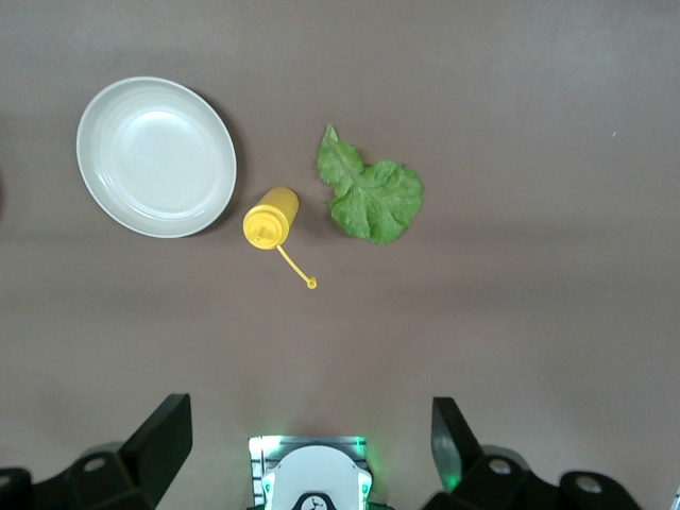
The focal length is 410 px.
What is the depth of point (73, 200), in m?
0.55
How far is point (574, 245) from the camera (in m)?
0.58
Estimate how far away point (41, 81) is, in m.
0.50
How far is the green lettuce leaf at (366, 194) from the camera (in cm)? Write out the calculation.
Actual span ≈ 14.2 cm
Endpoints: (319, 169), (411, 219)
Apparent span = √((411 − 319)² + (219 − 169)²) = 105 px
Distance = focal length × actual span ÷ apparent span = 410 × 14.2 ÷ 105 = 55.4 cm
